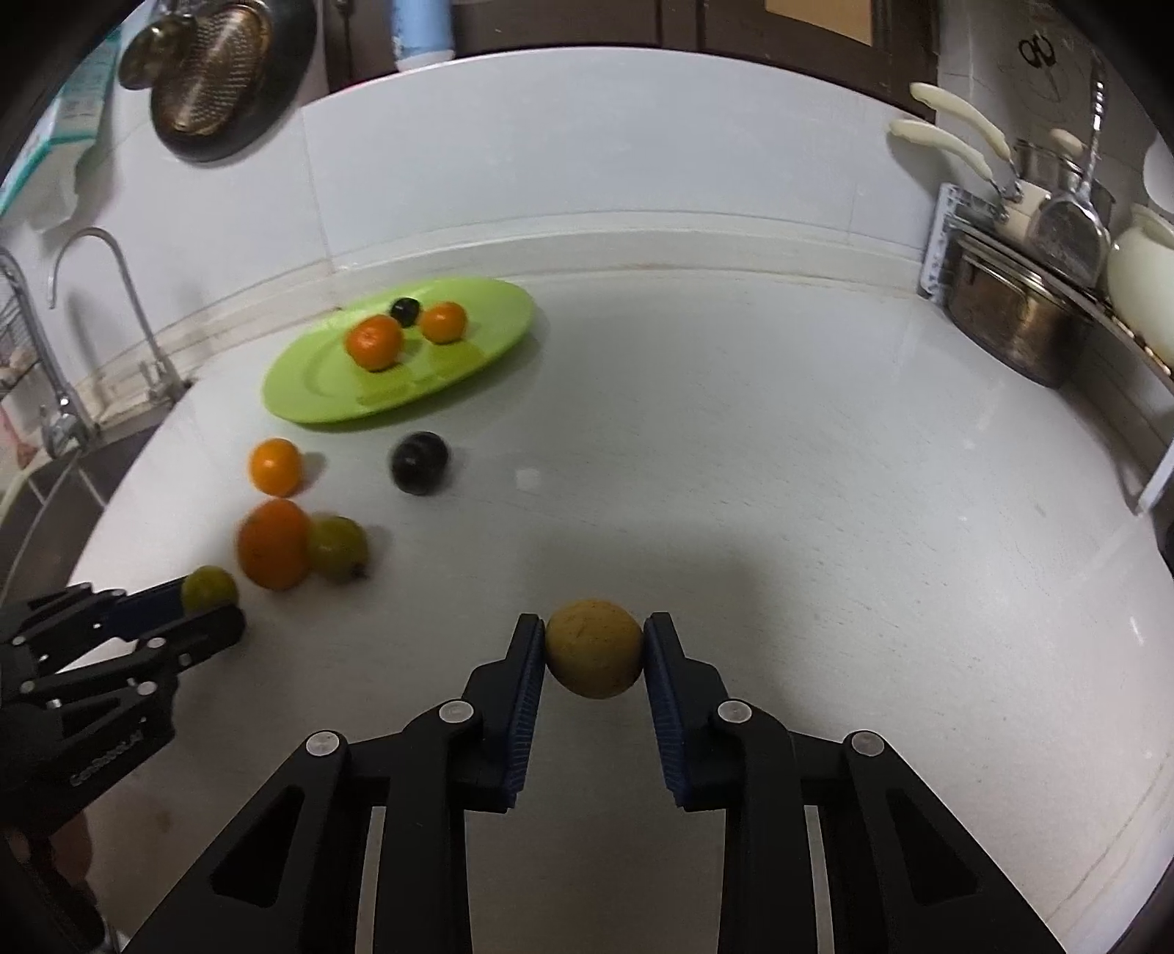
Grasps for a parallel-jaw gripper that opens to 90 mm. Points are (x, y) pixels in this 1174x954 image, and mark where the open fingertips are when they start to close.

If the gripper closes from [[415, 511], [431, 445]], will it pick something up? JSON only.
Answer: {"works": true}

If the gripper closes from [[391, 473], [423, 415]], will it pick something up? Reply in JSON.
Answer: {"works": false, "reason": "finger_hits_object"}

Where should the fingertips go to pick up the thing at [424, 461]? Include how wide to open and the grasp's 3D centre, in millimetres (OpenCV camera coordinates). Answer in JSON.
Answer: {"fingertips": [[376, 496], [474, 454]], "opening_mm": 53, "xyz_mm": [-81, -14, 208]}

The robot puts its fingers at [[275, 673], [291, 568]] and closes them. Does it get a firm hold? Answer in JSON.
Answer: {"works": false, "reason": "finger_hits_object"}

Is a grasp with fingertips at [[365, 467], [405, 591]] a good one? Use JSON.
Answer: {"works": false, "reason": "slips"}

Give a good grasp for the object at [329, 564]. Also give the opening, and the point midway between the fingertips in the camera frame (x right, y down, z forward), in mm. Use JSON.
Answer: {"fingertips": [[295, 611], [328, 509]], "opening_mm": 56, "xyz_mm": [-125, 23, 172]}

